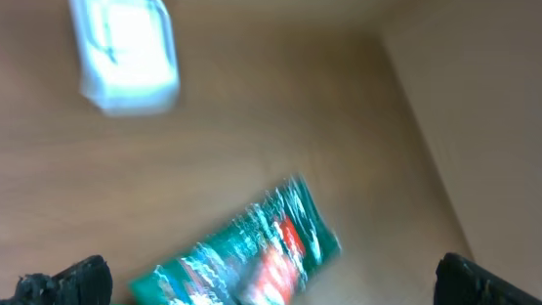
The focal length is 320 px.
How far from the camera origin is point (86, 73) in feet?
1.277

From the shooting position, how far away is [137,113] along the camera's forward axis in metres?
0.410

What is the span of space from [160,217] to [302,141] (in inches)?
11.39

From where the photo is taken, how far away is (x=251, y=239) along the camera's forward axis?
433mm

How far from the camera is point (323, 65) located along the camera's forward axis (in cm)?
70.6

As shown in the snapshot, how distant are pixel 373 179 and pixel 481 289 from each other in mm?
623

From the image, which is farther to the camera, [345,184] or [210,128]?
[345,184]

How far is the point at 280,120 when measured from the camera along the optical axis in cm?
56.2

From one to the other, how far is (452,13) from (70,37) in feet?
2.819

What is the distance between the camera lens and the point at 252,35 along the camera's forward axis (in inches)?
23.46

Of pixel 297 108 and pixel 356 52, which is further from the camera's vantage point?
pixel 356 52

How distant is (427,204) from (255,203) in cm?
51.0

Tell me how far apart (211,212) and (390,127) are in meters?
0.545

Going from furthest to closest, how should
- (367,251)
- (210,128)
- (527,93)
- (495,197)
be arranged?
(495,197)
(527,93)
(367,251)
(210,128)

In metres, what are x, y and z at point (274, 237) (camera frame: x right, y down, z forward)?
(0.006, 0.122, 0.456)

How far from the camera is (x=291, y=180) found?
20.80 inches

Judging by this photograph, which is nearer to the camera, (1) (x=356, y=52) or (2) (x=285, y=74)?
(2) (x=285, y=74)

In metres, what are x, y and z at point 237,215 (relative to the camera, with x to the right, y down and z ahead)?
(-0.046, 0.089, 0.445)

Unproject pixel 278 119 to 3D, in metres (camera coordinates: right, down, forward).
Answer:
(0.014, -0.057, 0.560)

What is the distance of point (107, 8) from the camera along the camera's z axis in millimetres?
344

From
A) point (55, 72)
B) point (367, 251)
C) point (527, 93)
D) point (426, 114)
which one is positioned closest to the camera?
point (55, 72)

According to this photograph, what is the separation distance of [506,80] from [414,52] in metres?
0.244

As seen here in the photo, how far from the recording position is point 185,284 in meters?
0.359
